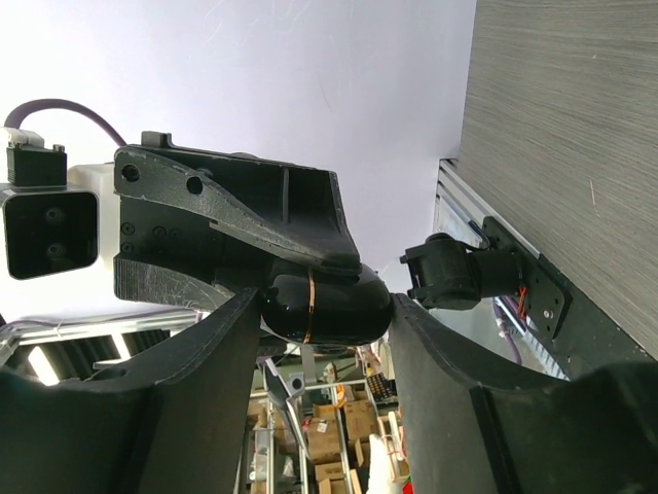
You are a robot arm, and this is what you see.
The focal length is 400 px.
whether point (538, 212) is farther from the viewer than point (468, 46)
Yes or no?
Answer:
no
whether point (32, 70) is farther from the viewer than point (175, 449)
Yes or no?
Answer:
yes
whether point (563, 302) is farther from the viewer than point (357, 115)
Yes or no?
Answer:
no
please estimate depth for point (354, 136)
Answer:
around 28.4 inches
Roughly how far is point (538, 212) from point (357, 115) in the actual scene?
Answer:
around 13.9 inches
